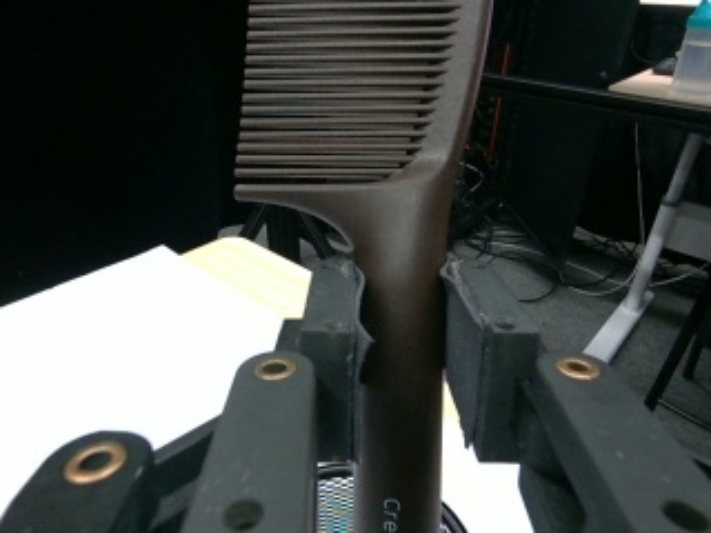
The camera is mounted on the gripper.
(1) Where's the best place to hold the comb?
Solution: By its smooth handle.
(2) Estimate the camera's range to the bottle located at x=703, y=45. Answer in centimeters.
Solution: Approximately 85.8 cm.
(3) Which one is more distant from the lens: the spot at x=507, y=23 or the dark brown comb located at x=378, y=145?
Solution: The spot at x=507, y=23.
(4) Which is further off, the spot at x=672, y=276 or the spot at x=478, y=398?
Solution: The spot at x=672, y=276.
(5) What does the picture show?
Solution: A black robotic gripper holds a dark brown comb upright, with white sheets behind it and cables and table legs in the background.
